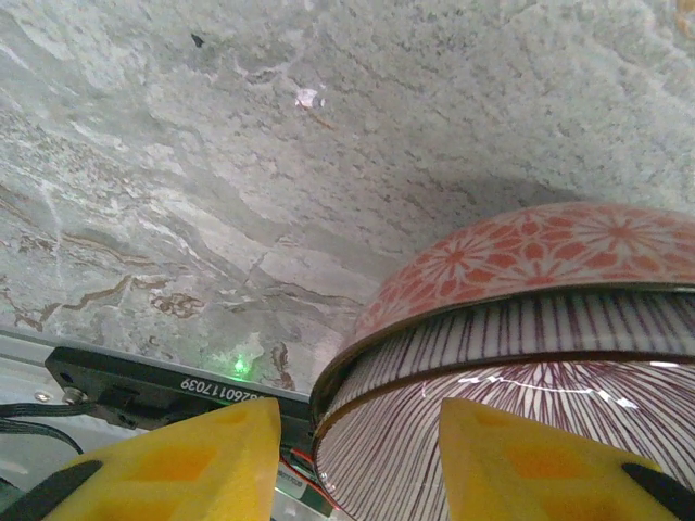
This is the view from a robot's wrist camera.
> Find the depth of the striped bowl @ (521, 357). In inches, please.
Roughly 2.3 inches.
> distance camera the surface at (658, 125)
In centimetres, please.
I'd estimate 9.5 centimetres.
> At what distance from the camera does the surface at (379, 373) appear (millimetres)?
Estimated at 74 millimetres.
